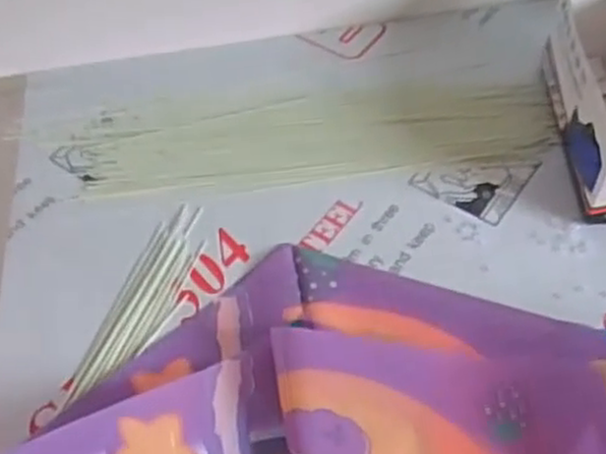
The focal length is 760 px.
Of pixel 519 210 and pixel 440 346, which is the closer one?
pixel 440 346

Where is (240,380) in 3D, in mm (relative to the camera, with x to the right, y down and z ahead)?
(-48, 119, 590)

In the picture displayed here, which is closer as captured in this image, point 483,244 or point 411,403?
point 411,403

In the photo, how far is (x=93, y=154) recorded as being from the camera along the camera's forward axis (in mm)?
762

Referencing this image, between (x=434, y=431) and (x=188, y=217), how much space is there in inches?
11.61

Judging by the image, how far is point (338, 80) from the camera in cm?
80.2

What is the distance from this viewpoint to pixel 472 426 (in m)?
0.549

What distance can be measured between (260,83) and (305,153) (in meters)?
0.112

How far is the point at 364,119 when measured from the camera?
765 mm

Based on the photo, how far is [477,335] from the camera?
0.583 m

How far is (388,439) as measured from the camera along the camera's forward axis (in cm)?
54.7

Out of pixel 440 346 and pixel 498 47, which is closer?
pixel 440 346

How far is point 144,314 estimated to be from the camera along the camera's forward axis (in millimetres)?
638

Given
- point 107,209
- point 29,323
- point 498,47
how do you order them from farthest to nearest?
point 498,47 → point 107,209 → point 29,323

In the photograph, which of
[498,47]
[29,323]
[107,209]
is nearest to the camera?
[29,323]

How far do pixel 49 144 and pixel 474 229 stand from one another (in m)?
0.429

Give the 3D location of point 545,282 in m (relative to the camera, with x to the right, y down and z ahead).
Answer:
(0.200, 0.046, 0.634)

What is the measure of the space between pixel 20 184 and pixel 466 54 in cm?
48.0

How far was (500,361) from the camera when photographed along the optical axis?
563 mm

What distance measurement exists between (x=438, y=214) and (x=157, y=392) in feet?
0.955

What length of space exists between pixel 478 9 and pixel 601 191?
1.032ft

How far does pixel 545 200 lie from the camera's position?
681mm

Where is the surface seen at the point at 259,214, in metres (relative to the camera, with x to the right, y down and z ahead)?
(-0.040, -0.011, 0.700)
